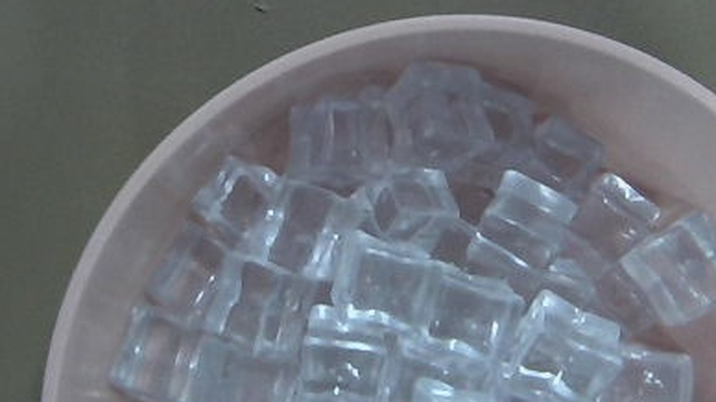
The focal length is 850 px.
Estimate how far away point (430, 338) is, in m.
0.233
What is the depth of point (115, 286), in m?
0.222
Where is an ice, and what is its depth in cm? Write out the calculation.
Position in the image: (683, 271)
Opposite edges: (656, 235), (713, 309)
Span in pixels = sqrt((713 - 656)^2 + (309 - 235)^2) = 93 px
True span: about 2.6 cm
Distance from the camera = focal length * true span / span in pixels = 850 * 2.6 / 93 = 23.8 cm
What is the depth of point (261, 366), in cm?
23.2
